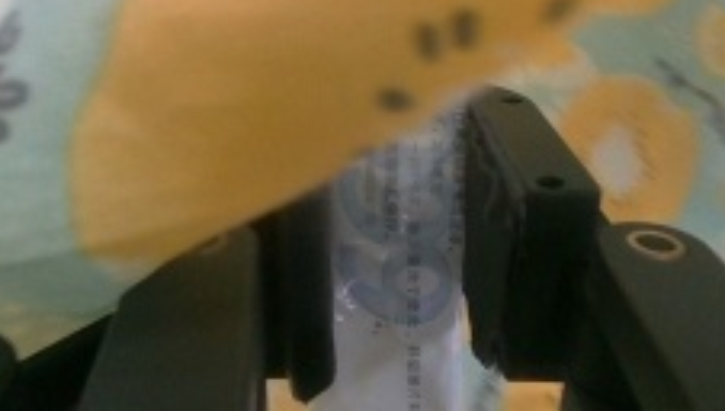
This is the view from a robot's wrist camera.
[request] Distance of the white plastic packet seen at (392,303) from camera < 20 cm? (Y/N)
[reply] Y
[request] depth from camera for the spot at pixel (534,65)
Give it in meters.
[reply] 0.198 m
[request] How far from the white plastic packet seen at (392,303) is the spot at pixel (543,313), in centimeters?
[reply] 2.2 cm
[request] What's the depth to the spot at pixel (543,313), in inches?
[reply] 3.3 in
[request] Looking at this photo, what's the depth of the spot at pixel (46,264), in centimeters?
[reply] 7.5 cm
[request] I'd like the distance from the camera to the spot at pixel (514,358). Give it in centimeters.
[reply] 8.6 cm
